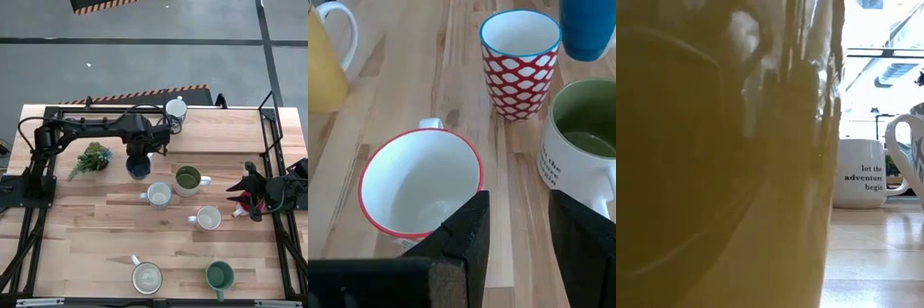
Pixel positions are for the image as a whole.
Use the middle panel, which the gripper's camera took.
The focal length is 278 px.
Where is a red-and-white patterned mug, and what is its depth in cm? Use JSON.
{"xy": [518, 64], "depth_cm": 26.6}
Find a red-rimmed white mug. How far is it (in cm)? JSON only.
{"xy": [422, 184], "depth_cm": 25.4}
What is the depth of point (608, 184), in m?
0.233
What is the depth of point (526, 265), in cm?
25.3
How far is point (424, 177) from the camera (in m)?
0.247
